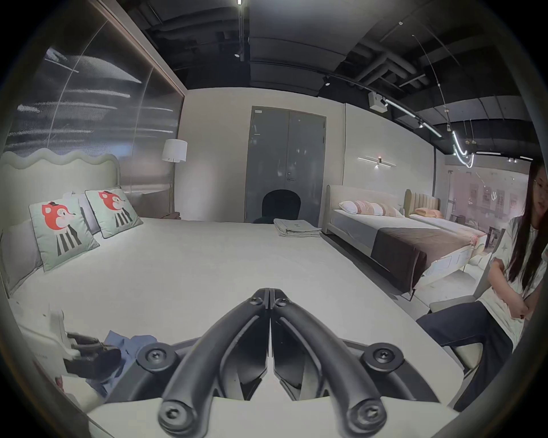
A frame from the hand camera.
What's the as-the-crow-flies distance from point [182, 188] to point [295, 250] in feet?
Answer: 9 ft
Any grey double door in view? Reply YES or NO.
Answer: YES
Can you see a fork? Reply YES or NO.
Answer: NO
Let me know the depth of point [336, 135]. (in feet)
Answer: 9 ft
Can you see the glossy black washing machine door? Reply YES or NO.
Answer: NO
